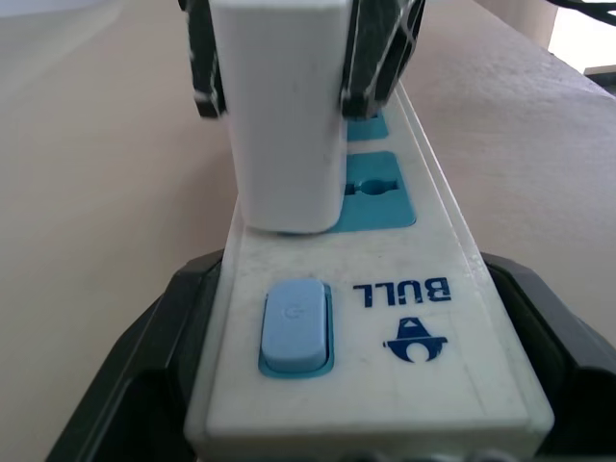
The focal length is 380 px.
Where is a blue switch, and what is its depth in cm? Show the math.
Location: (295, 326)
Edges: (294, 279), (294, 373)
Apparent span = 373 − 279 = 94 px
True span ≈ 1.7 cm
Distance from the camera = focal length × true span ÷ apparent span = 380 × 1.7 ÷ 94 = 6.9 cm
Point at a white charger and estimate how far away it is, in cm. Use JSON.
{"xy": [281, 107], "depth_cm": 6.8}
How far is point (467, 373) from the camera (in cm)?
6.2
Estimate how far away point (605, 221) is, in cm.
12.9
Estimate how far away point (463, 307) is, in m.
0.069
